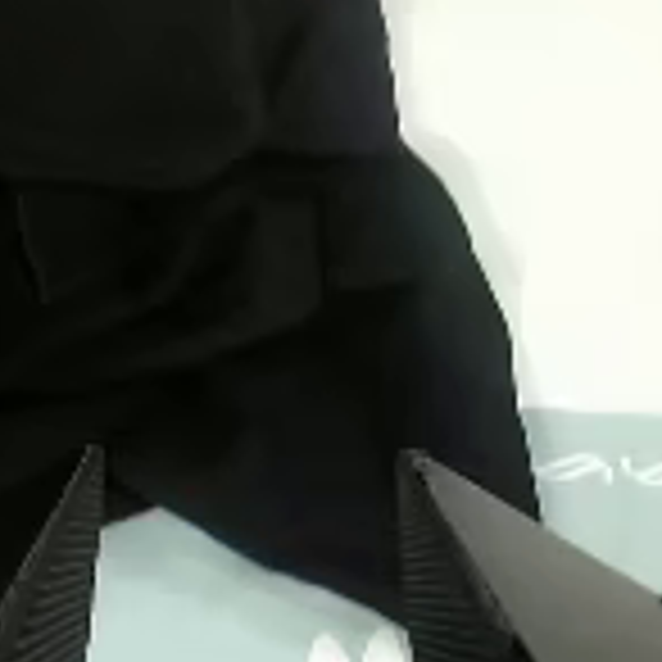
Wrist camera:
From this vantage point, how far off is the spot at [306, 102]? Measure in mm.
323
Give me the depth of the spot at [306, 514]. Measure in mm.
323
Determine whether the spot at [306, 505] is positioned at a distance of less than 160 millimetres from the camera. Answer yes or no.
No.
What's the distance from my viewpoint to the spot at [310, 61]? Measure in mm.
321
how far apart the spot at [310, 61] and the spot at [306, 102]
Measure in mm.
12
